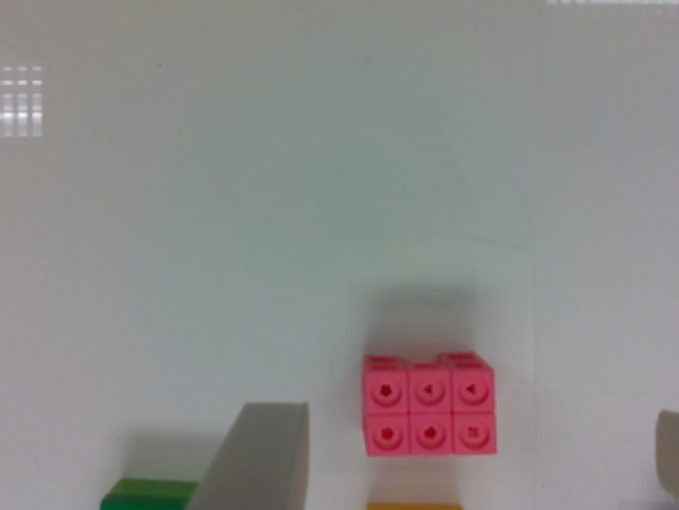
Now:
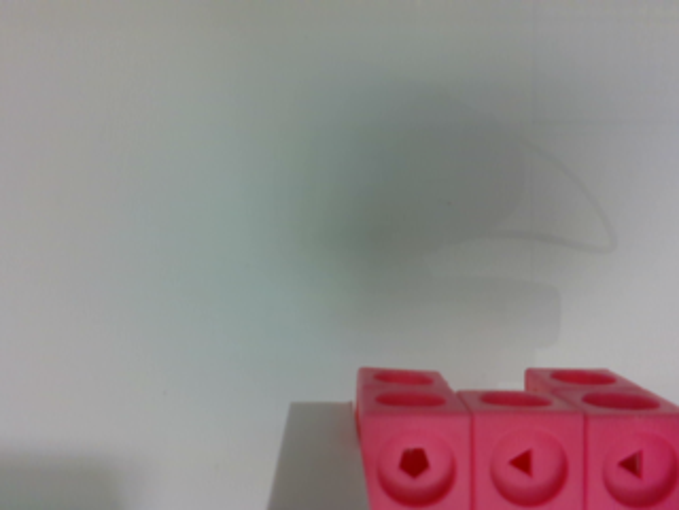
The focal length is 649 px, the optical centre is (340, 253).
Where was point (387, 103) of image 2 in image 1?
[387, 224]
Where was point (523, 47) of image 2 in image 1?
[466, 192]
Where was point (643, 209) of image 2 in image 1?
[538, 286]
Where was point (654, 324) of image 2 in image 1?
[545, 353]
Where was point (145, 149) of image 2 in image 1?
[248, 251]
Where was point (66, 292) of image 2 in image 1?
[202, 332]
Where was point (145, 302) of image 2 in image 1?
[247, 339]
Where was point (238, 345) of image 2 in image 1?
[300, 364]
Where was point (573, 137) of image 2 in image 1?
[496, 244]
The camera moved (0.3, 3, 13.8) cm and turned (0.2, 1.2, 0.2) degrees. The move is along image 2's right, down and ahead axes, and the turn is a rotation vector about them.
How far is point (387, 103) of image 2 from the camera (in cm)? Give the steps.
Same point in image 1: (387, 224)
Lens distortion: small
Corrected for the turn = (387, 224) rotated by (-0.2, -1.2, -0.2) degrees = (373, 226)
Parallax in y = 226 − 103 = 123 px
Pixels from centre = 226 − 253 = -27 px
Depth = (focal length × move down − pixels from centre × move ahead) / parallax = (649 × 3 − (-27) × 13.8) / 123 = (1947 − (-372.6)) / 123 = 2319.6 / 123 = 18.9 cm
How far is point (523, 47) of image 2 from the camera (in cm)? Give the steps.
Same point in image 1: (466, 192)
Lens distortion: small
Corrected for the turn = (466, 192) rotated by (-0.2, -1.2, -0.2) degrees = (452, 194)
Parallax in y = 194 − 47 = 147 px
Pixels from centre = 194 − 253 = -59 px
Depth = (focal length × move down − pixels from centre × move ahead) / parallax = (649 × 3 − (-59) × 13.8) / 147 = (1947 − (-814.2)) / 147 = 2761.2 / 147 = 18.8 cm
